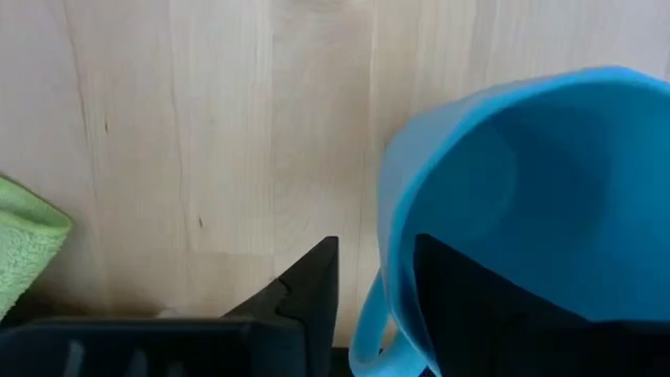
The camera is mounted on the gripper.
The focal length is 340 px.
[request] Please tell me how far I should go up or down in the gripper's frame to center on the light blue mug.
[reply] Up: 13 millimetres
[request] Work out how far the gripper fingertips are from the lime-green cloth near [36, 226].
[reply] Approximately 161 millimetres
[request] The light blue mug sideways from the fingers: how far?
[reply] Right: 75 millimetres
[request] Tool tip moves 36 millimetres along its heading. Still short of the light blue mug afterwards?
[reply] Yes
